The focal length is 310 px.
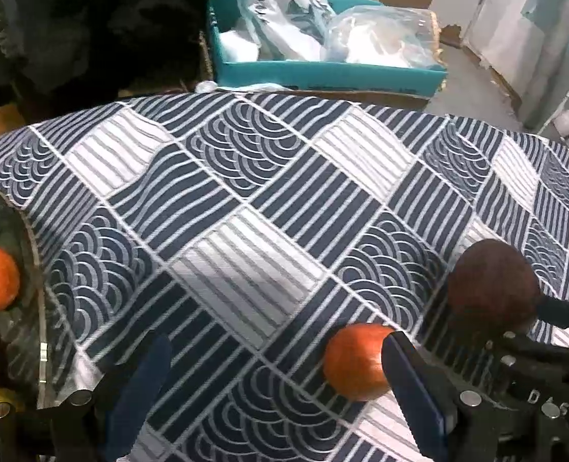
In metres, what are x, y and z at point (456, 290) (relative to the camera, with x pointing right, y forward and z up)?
(0.106, 0.170, -0.035)

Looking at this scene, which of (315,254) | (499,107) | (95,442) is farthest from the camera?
(499,107)

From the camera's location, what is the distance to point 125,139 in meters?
0.220

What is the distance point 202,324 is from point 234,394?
0.141 feet

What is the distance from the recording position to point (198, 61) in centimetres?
56.2

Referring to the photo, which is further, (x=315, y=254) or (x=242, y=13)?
(x=242, y=13)

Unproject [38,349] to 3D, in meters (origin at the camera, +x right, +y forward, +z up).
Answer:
(-0.163, 0.148, -0.076)

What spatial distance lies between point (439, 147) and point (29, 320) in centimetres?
37.6

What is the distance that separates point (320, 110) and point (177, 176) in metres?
0.134

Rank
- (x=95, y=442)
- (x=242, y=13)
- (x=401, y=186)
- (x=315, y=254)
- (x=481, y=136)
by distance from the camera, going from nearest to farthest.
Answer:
(x=95, y=442), (x=315, y=254), (x=401, y=186), (x=481, y=136), (x=242, y=13)

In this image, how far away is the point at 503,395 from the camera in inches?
3.86

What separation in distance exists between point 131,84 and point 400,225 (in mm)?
688

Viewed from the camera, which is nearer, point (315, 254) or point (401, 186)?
point (315, 254)

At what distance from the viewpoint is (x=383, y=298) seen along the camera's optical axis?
0.206 meters

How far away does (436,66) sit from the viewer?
1.292 ft

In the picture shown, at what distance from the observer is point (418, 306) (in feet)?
0.684

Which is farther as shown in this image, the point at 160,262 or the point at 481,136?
the point at 481,136

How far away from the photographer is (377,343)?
148 mm

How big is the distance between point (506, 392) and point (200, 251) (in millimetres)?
184

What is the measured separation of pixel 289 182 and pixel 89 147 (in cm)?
16.7

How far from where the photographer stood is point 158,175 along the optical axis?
209mm

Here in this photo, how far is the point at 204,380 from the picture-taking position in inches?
5.94

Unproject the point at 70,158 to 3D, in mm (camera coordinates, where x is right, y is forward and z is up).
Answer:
(-175, 209, 63)
